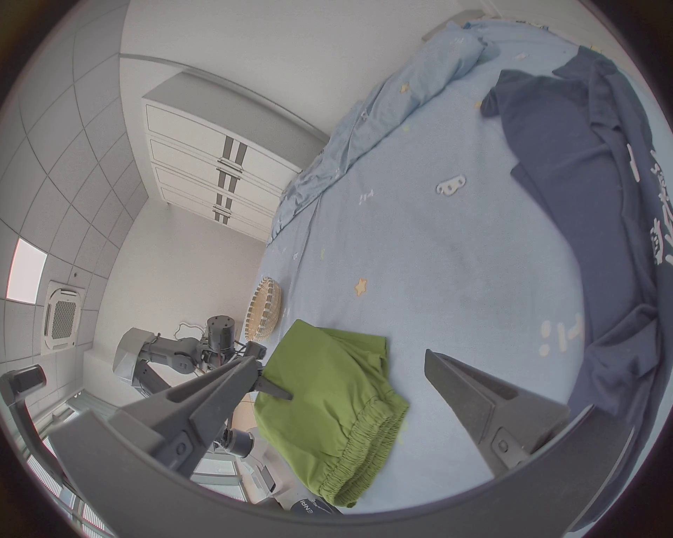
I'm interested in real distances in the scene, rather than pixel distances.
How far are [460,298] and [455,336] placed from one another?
0.148 ft

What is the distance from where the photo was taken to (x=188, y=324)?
2532mm

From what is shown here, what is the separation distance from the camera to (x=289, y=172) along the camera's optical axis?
1.360 metres

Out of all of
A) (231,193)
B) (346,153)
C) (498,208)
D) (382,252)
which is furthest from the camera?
(231,193)

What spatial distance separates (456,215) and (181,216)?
324.8 cm

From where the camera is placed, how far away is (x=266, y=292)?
784 millimetres

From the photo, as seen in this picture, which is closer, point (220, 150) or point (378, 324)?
point (378, 324)

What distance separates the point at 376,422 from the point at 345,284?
26.3 centimetres

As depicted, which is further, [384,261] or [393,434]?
[384,261]

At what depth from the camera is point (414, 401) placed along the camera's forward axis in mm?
184

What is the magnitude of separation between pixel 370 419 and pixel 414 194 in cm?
36.7

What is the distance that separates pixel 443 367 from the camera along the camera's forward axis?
0.068 metres

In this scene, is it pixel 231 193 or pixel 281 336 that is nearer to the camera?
pixel 281 336

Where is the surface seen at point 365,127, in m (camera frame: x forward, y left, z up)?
(0.511, -0.100, 0.479)

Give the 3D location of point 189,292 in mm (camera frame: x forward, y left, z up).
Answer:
(2456, 2381, -377)

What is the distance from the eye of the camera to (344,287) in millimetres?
391

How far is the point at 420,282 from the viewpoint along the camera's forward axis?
0.804 ft

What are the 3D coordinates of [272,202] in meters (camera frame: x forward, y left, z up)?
(1.753, 0.644, 0.692)

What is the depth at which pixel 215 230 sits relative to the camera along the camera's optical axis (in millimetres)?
2397

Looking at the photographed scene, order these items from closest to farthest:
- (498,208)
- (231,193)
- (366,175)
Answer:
(498,208) < (366,175) < (231,193)

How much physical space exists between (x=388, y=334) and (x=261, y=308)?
0.665 meters

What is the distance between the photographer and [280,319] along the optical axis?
2.023 ft

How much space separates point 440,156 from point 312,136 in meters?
1.617
